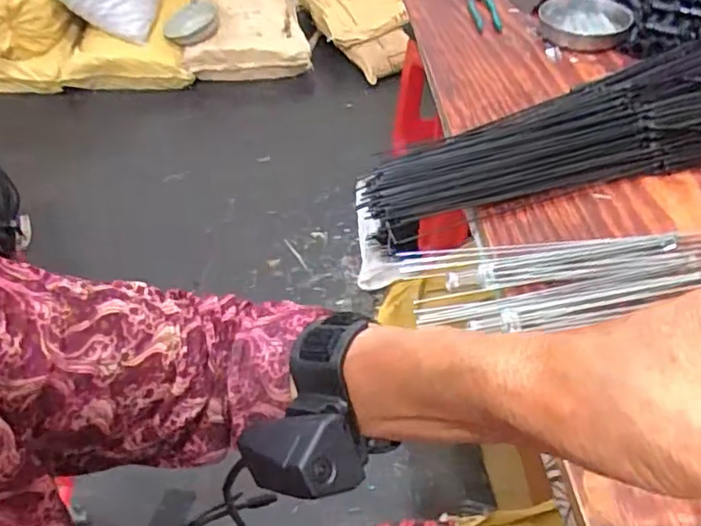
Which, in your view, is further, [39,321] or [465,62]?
[465,62]

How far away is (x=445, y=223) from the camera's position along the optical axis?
0.972 metres

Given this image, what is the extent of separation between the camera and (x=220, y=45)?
7.266 feet

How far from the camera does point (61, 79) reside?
84.55 inches

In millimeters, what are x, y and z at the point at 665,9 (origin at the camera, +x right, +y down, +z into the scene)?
(467, -375, 927)

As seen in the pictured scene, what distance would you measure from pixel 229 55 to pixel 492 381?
2.220m

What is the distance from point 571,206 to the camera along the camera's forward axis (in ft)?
2.130

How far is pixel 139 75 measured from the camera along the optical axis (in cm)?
214.9

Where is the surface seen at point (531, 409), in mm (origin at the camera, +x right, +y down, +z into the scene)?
(61, 49, 210)

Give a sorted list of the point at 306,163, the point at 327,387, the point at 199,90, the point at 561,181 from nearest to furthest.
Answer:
1. the point at 327,387
2. the point at 561,181
3. the point at 306,163
4. the point at 199,90

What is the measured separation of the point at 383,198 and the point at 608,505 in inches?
13.50

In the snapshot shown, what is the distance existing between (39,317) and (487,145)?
0.536 metres

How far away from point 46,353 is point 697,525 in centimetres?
41.3

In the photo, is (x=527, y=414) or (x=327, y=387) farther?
(x=327, y=387)

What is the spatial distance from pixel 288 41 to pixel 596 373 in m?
2.207

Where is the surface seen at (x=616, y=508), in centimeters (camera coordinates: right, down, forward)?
(18.0, 16.7, 41.9)

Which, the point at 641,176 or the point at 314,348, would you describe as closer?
the point at 314,348

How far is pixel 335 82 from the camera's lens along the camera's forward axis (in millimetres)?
2278

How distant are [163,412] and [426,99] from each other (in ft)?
4.296

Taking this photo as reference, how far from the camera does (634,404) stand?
0.594 ft

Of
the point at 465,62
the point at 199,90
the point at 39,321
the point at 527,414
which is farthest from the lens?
the point at 199,90

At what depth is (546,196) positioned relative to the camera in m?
0.651

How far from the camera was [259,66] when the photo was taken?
2268 millimetres
